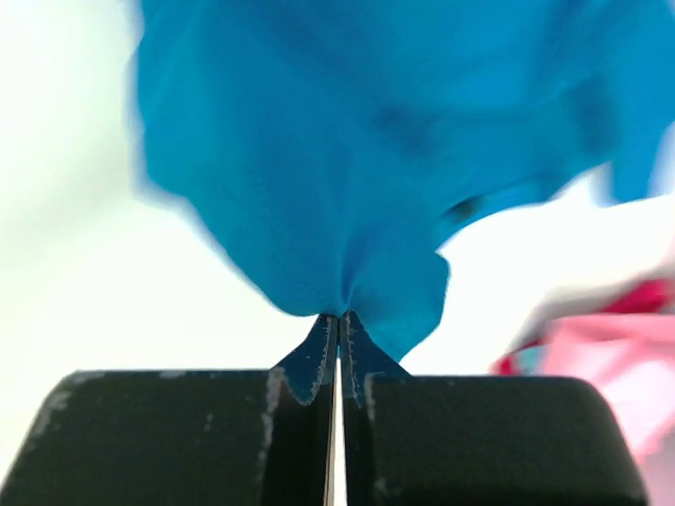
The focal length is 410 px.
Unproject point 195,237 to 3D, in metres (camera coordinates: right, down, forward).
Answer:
(-0.087, -0.019, 0.255)

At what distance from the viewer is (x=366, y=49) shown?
244mm

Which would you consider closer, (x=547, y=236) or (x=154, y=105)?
(x=154, y=105)

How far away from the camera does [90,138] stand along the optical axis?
0.689 feet

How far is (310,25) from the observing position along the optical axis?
0.22m

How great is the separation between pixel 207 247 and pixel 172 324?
0.200 ft

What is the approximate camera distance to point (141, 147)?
0.22 metres

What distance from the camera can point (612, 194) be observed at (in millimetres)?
358

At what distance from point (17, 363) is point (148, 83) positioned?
0.19 metres

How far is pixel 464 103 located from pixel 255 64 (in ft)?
0.49

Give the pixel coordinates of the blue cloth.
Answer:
[338,158]

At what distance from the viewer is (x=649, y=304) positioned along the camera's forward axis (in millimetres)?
420

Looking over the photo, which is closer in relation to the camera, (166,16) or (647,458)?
(166,16)

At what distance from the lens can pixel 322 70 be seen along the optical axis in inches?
9.33

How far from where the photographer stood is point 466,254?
33.8 cm

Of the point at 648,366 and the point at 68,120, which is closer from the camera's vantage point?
the point at 68,120

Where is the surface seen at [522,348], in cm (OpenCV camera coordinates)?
(19.3, 8.3, 41.0)

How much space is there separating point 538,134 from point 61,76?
1.024ft
